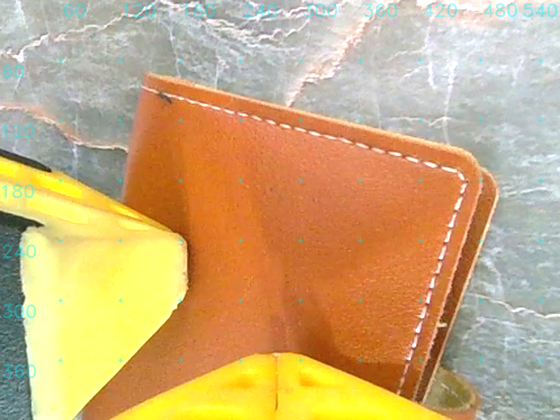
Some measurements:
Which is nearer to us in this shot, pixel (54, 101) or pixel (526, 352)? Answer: I'd say pixel (526, 352).
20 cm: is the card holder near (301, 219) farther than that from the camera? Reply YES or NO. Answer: NO
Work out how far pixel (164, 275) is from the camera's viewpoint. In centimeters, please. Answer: It's roughly 10.0 cm from the lens.
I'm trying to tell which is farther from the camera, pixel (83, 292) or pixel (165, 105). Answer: Farther: pixel (165, 105)
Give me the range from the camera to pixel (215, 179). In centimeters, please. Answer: Pixel (215, 179) sits about 10.4 cm away.
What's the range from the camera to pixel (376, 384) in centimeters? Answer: The camera is 9.5 cm from pixel (376, 384).
